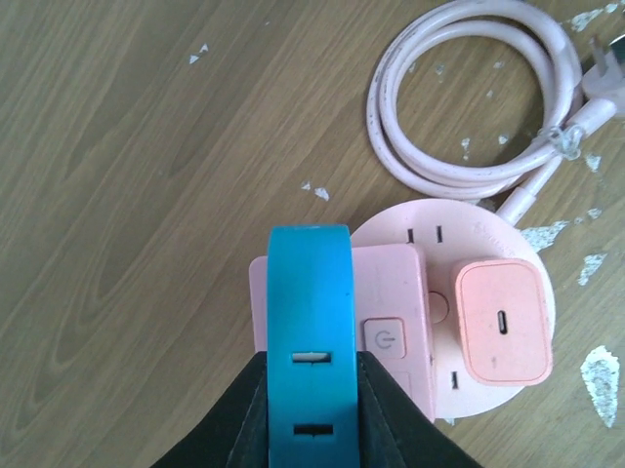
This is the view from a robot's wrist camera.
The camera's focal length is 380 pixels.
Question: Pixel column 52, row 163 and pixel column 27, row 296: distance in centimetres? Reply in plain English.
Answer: Pixel column 27, row 296 lies at a distance from pixel column 52, row 163 of about 9.9 cm.

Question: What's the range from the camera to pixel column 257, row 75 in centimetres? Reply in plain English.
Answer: In this image, the depth of pixel column 257, row 75 is roughly 23.3 cm.

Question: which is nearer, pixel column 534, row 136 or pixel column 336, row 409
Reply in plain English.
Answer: Between pixel column 534, row 136 and pixel column 336, row 409, the one more in the foreground is pixel column 336, row 409.

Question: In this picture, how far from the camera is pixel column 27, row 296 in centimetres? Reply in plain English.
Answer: From the lens, pixel column 27, row 296 is about 27.7 cm away.

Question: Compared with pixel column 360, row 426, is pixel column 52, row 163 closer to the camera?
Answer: no

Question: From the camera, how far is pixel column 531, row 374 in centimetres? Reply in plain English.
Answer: Pixel column 531, row 374 lies at roughly 12.5 cm from the camera.

